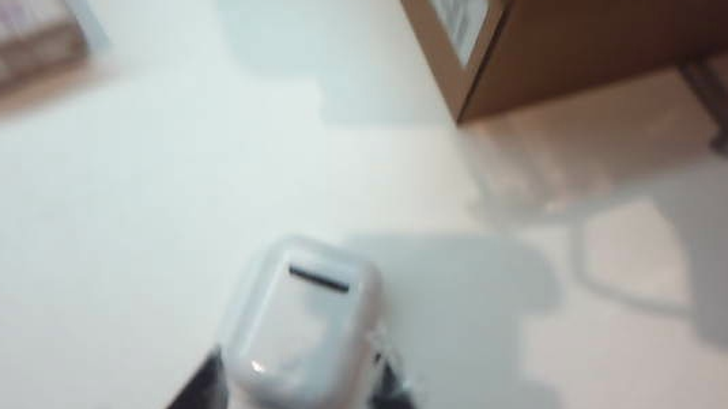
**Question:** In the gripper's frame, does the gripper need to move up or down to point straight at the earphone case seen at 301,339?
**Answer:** down

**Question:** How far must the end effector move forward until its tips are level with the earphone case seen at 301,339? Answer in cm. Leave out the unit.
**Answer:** 8.6

